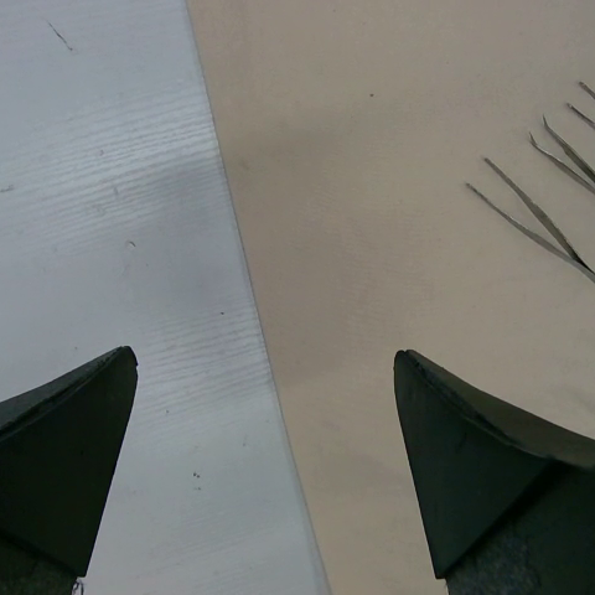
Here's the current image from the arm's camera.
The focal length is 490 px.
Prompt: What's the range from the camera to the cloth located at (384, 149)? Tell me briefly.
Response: 0.304 m.

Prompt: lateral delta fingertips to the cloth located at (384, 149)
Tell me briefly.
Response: I'd say 0.066 m to the right.

